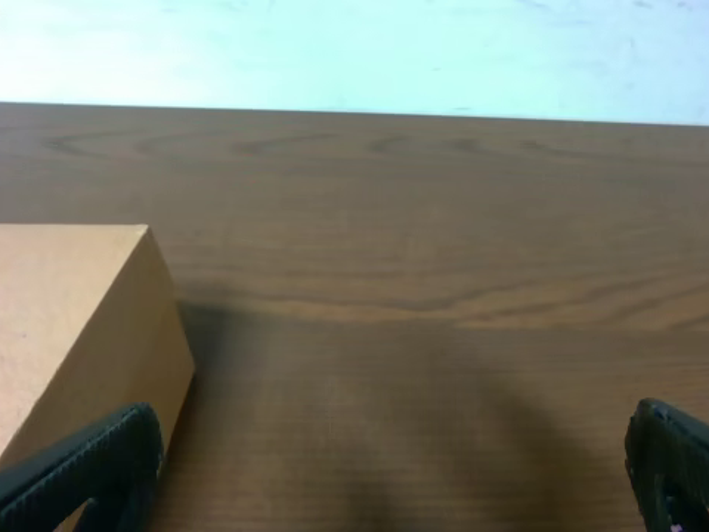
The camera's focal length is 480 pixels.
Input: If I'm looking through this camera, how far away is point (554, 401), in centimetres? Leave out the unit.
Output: 25.7
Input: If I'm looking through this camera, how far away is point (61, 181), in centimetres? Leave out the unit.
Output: 45.0
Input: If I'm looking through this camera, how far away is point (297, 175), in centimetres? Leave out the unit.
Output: 45.8
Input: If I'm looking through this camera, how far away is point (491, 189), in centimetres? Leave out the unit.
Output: 43.5
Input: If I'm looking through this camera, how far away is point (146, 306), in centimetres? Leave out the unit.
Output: 21.5
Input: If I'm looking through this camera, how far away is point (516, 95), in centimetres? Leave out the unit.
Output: 55.4
